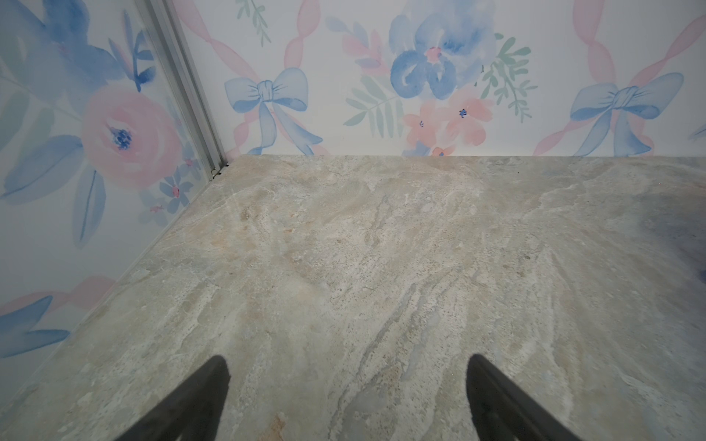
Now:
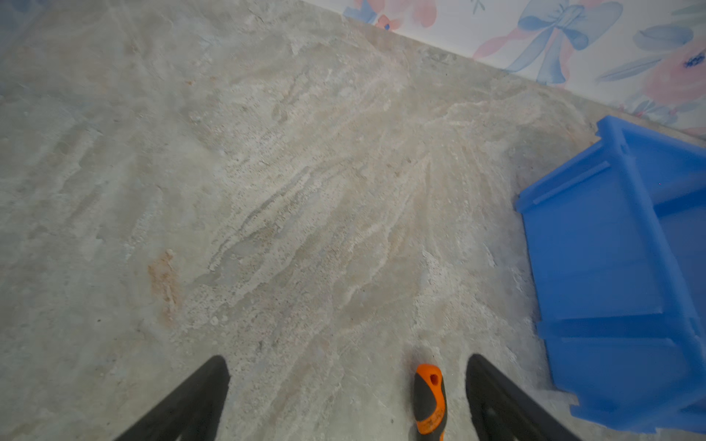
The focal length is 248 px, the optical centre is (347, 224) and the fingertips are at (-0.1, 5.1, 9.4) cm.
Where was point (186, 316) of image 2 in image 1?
out of view
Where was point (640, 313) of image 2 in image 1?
out of view
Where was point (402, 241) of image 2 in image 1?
[580, 364]
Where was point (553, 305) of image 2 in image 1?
out of view
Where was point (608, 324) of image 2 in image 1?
out of view
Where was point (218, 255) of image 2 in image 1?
[339, 415]
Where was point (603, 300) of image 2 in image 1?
out of view
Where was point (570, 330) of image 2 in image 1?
out of view
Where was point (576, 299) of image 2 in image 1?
out of view
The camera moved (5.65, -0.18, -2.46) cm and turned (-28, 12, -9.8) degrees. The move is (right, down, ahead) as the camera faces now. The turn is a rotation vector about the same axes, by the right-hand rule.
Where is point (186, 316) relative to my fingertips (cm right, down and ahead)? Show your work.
In image 1: out of view, so can't triangulate
Estimated depth ≈ 19.5 cm
Right of the camera ≈ -12.7 cm
Down from the camera ≈ 6.7 cm
Offset = (right, down, depth) - fingertips = (-12.7, 6.7, 19.5) - (-0.1, 5.1, 9.4) = (-12.6, 1.6, 10.1) cm
Between the fingers? no
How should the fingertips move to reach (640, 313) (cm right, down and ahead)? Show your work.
In image 1: out of view, so can't triangulate
Estimated depth ≈ 18.0 cm
Right of the camera ≈ 21.4 cm
Down from the camera ≈ 6.0 cm
Offset = (right, down, depth) - fingertips = (21.4, 6.0, 18.0) - (-0.1, 5.1, 9.4) = (21.5, 0.9, 8.6) cm
Between the fingers? no
